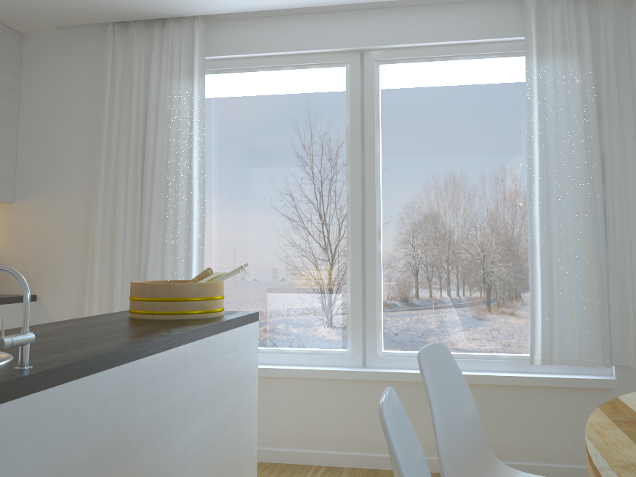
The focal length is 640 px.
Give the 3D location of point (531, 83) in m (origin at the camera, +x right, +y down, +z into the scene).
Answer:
(1.22, -0.89, 3.61)

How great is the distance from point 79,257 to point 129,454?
2701 mm

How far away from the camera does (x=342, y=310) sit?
3.91 m

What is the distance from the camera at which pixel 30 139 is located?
4267 millimetres

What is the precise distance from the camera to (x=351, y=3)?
12.3ft

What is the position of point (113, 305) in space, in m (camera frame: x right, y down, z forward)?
(-1.25, 0.40, 3.98)

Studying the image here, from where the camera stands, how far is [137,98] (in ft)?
13.3

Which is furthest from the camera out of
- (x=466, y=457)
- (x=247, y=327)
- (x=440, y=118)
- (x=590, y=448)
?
(x=440, y=118)

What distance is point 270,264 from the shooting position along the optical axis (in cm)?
401

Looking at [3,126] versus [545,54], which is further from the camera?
[3,126]

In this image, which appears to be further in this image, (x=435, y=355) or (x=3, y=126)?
(x=3, y=126)

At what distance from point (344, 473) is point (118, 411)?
2285mm

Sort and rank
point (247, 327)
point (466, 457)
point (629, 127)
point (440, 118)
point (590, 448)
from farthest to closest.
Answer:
point (440, 118) > point (629, 127) > point (247, 327) > point (466, 457) > point (590, 448)

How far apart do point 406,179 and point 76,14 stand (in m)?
2.31

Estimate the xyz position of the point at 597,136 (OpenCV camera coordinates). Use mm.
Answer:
(1525, -557, 3471)

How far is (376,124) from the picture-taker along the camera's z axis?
12.8ft

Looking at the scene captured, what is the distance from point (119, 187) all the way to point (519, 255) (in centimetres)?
247

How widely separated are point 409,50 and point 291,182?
1.09m

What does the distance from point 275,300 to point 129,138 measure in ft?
4.52

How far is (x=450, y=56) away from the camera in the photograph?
12.5 ft

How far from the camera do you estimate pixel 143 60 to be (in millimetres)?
4064

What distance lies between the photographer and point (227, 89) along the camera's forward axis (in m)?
4.11

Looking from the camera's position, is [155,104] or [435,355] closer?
[435,355]
